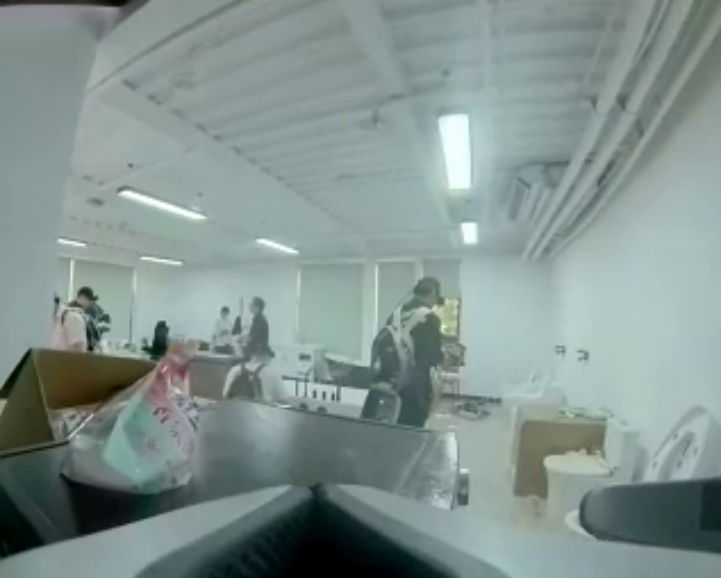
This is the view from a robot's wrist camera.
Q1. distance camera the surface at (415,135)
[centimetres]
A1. 247.6 centimetres

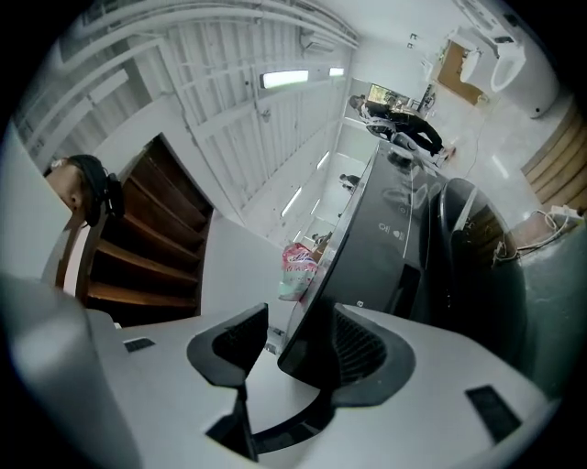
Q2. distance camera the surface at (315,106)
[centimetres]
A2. 301.4 centimetres

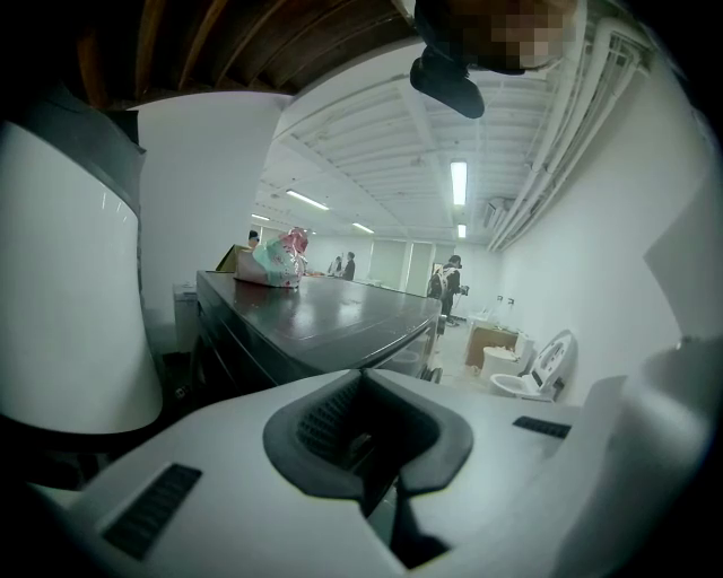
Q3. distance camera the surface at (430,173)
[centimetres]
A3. 238.2 centimetres

